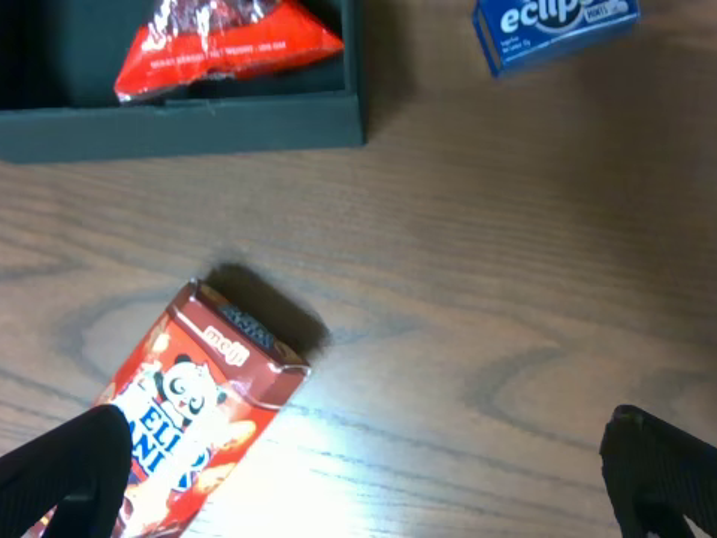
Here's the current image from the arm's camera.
If the blue packet near (529, 30) is the target, is a leftward correction in the camera view the wrong move?
=> Yes.
If the gripper needs to reach the blue packet near (529, 30), does it go left or right from the camera's viewpoint?
=> Right.
